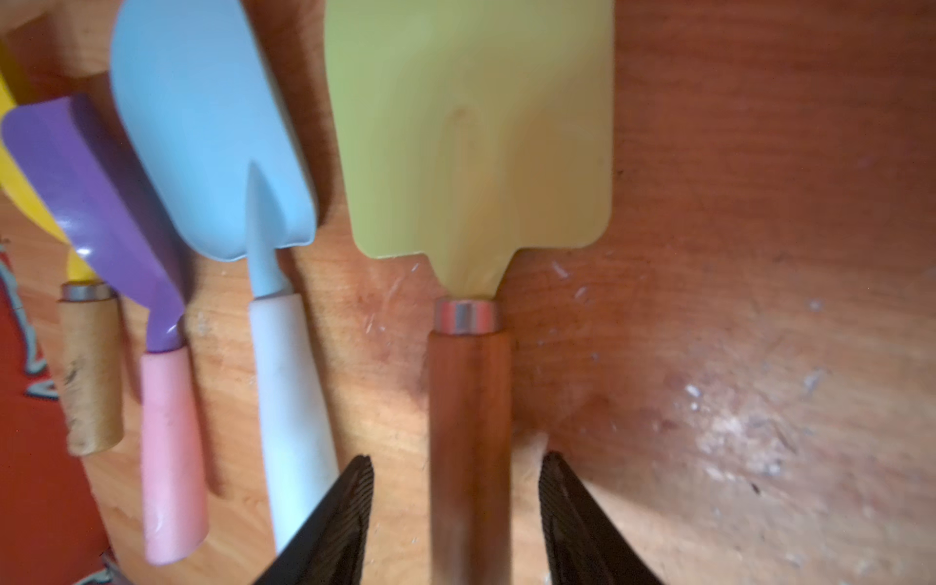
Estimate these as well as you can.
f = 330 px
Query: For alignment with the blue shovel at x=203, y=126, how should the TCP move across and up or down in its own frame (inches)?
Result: left 3.4 in, up 3.3 in
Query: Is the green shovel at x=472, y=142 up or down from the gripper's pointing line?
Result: up
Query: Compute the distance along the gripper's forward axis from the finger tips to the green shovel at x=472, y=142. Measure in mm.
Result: approx. 30 mm
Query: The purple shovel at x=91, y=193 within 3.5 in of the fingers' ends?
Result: no
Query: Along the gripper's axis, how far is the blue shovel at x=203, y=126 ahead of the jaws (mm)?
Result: approx. 55 mm
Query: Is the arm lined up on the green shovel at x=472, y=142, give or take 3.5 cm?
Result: no
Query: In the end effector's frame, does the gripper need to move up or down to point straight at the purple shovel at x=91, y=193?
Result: up
